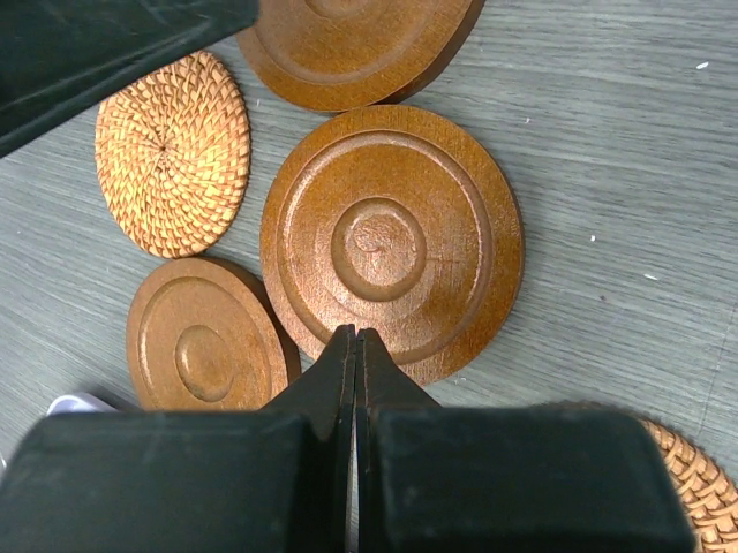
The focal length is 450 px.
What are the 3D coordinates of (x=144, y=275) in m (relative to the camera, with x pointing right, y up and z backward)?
(-0.122, 0.003, -0.252)

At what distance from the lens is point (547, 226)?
158 mm

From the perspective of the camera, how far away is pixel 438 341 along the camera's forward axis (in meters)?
0.169

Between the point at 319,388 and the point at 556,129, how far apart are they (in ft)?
0.395

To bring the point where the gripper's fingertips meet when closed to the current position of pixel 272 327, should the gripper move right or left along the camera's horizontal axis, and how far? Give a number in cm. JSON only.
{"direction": "left", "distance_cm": 3.8}

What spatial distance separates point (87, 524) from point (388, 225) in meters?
0.154

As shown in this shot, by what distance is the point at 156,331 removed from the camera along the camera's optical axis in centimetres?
24.0

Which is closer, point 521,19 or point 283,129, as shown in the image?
point 521,19

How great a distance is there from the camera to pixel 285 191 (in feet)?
0.620

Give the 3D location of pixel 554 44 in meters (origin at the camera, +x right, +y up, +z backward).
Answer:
(0.064, 0.079, -0.149)

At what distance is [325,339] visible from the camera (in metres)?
0.191

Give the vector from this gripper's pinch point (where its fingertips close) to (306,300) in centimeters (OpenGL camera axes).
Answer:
(-2.2, 1.0, -4.4)

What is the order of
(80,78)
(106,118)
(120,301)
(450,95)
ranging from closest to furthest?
(80,78) → (450,95) → (106,118) → (120,301)

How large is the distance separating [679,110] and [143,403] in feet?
0.899

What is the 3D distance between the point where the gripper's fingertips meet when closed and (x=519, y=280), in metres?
0.059

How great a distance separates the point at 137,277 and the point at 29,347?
5.19 inches

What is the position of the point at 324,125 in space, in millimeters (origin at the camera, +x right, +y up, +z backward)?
(-15, 62, -178)

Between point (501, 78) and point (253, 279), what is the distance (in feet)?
0.440

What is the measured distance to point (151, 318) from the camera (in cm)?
24.0

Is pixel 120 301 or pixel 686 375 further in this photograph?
pixel 120 301

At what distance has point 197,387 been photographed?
236 millimetres

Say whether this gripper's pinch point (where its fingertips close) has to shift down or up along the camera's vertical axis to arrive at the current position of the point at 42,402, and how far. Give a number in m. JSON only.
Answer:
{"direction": "down", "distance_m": 0.068}

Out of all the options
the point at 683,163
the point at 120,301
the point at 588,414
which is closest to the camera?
the point at 588,414

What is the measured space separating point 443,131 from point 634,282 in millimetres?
82

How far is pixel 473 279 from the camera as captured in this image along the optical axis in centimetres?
16.1

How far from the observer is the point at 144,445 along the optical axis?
0.110 feet

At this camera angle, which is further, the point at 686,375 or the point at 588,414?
the point at 686,375
